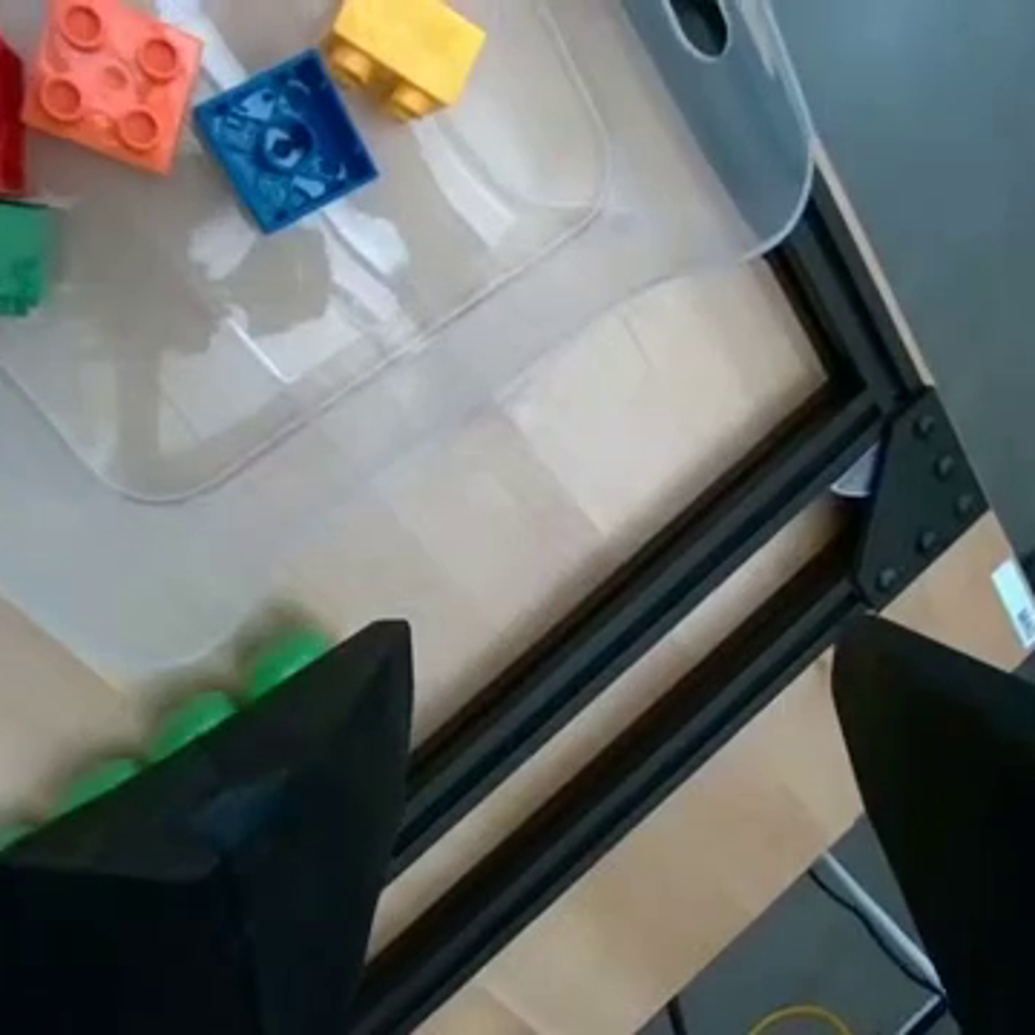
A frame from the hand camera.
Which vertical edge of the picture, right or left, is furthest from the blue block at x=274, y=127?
Right
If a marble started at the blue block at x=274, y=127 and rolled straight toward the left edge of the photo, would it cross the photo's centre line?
No
